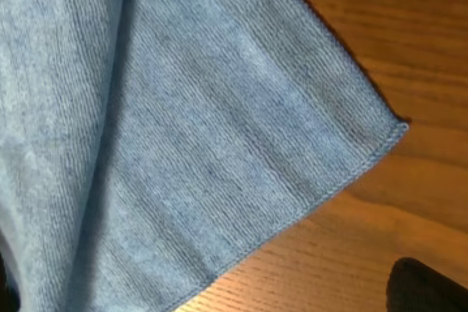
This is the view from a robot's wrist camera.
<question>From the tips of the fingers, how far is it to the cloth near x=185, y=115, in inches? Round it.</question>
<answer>Roughly 6 inches.</answer>
